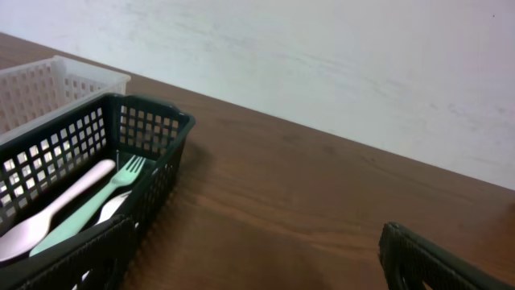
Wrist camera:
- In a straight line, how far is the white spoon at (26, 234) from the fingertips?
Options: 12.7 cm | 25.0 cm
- 25.0 cm
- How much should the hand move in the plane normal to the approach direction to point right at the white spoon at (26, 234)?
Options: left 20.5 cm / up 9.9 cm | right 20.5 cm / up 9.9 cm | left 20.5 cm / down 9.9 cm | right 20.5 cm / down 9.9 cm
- left 20.5 cm / down 9.9 cm
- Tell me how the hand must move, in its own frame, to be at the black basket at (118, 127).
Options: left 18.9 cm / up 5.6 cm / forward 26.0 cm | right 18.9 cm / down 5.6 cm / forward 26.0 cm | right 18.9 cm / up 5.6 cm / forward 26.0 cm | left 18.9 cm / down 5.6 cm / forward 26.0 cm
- left 18.9 cm / down 5.6 cm / forward 26.0 cm
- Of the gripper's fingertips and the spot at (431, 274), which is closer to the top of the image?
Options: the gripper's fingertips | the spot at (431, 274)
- the gripper's fingertips
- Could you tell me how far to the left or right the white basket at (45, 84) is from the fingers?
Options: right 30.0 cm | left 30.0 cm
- left 30.0 cm
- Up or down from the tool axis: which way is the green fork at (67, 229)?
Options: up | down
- down
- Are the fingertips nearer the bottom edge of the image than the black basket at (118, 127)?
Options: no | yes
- yes
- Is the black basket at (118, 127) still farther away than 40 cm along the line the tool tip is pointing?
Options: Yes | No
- No
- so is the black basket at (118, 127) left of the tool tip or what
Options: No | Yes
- Yes
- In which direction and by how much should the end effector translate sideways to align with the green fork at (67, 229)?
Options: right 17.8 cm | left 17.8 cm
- left 17.8 cm
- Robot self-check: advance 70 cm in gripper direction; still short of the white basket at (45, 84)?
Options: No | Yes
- No
